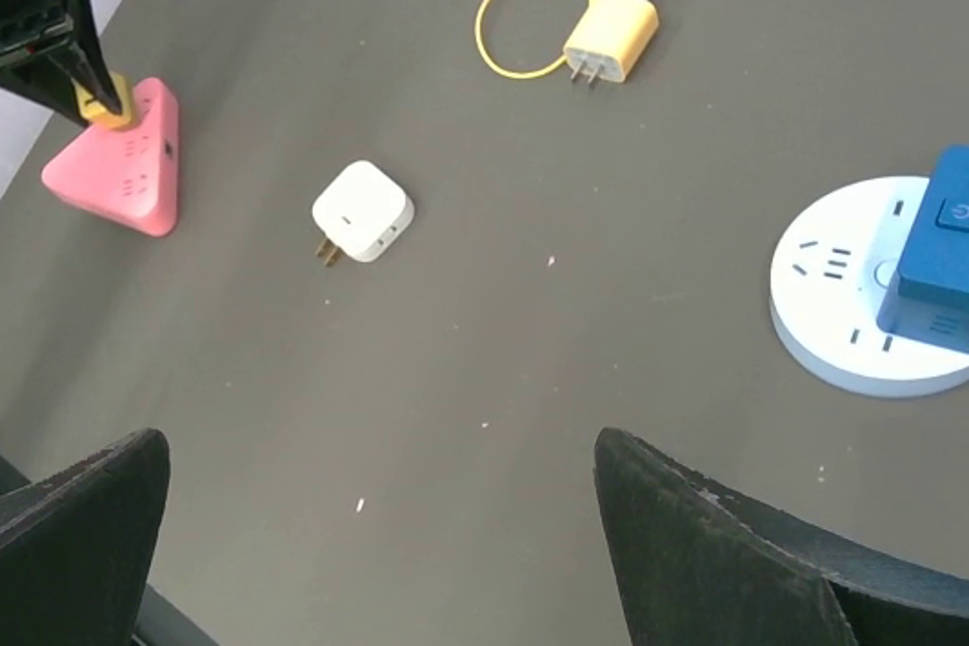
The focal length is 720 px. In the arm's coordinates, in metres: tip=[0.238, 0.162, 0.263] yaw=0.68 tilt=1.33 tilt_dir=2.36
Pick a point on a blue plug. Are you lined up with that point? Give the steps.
Blue plug: at (948, 250)
Spot straight below the gripper: (599, 578)
Offset right in the image ≈ 0.157 m
Offset up in the image ≈ 0.097 m
Image right, in the arm's axes = (cos(yaw), sin(yaw)) = (cos(0.68), sin(0.68)) = (0.778, 0.629)
Image up, in the arm's axes = (-sin(yaw), cos(yaw)) = (-0.629, 0.778)
Move = offset right × image right + offset up × image up = 0.157 × (0.778, 0.629) + 0.097 × (-0.629, 0.778) = (0.061, 0.174) m
Goal = tip + move = (0.238, 0.162) + (0.061, 0.174) = (0.299, 0.336) m
Length of the move = √(0.061² + 0.174²) = 0.184 m
Lined up (within 0.02 m)? 0.184 ≥ 0.02, so no
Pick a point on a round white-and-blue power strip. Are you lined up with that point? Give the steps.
Round white-and-blue power strip: at (853, 313)
Spot straight below the gripper: (599, 578)
Offset right in the image ≈ 0.133 m
Offset up in the image ≈ 0.103 m
Image right, in the arm's axes = (cos(yaw), sin(yaw)) = (cos(0.68), sin(0.68)) = (0.778, 0.629)
Image up, in the arm's axes = (-sin(yaw), cos(yaw)) = (-0.629, 0.778)
Move = offset right × image right + offset up × image up = 0.133 × (0.778, 0.629) + 0.103 × (-0.629, 0.778) = (0.039, 0.164) m
Goal = tip + move = (0.238, 0.162) + (0.039, 0.164) = (0.277, 0.326) m
Length of the move = √(0.039² + 0.164²) = 0.169 m
Lined up (within 0.02 m)? 0.169 ≥ 0.02, so no
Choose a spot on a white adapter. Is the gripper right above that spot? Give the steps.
White adapter: at (364, 210)
Spot straight below the gripper: (599, 578)
Offset right in the image ≈ -0.124 m
Offset up in the image ≈ 0.244 m
Image right, in the arm's axes = (cos(yaw), sin(yaw)) = (cos(0.68), sin(0.68)) = (0.778, 0.629)
Image up, in the arm's axes = (-sin(yaw), cos(yaw)) = (-0.629, 0.778)
Move = offset right × image right + offset up × image up = -0.124 × (0.778, 0.629) + 0.244 × (-0.629, 0.778) = (-0.250, 0.112) m
Goal = tip + move = (0.238, 0.162) + (-0.250, 0.112) = (-0.012, 0.274) m
Length of the move = √((-0.250)² + 0.112²) = 0.274 m
Lined up (within 0.02 m)? 0.274 ≥ 0.02, so no
